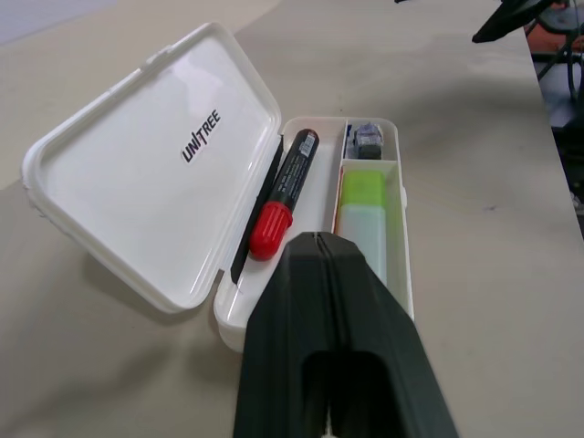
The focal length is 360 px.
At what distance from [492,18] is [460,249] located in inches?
6.55

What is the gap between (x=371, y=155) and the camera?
0.255 m

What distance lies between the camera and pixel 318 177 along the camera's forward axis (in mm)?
251

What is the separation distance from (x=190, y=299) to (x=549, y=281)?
0.575 feet

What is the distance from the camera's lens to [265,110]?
11.05 inches

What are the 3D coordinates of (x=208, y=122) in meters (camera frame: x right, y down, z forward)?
(-0.049, -0.057, 0.214)

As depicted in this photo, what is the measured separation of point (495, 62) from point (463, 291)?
1.062 ft

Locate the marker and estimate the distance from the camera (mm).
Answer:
(285, 188), 220 mm

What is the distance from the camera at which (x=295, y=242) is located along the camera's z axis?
8.6 cm

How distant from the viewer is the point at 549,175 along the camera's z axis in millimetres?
243

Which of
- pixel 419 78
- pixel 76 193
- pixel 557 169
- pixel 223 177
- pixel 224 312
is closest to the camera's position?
pixel 76 193

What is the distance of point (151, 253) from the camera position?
0.149 meters

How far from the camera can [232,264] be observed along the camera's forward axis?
0.177 meters

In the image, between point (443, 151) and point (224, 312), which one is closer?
point (224, 312)

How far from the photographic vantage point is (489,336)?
159 millimetres

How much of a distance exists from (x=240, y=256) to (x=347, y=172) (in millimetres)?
94

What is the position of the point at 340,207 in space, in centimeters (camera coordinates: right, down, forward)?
(2.9, -0.7, 21.2)

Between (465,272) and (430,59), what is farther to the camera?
(430,59)
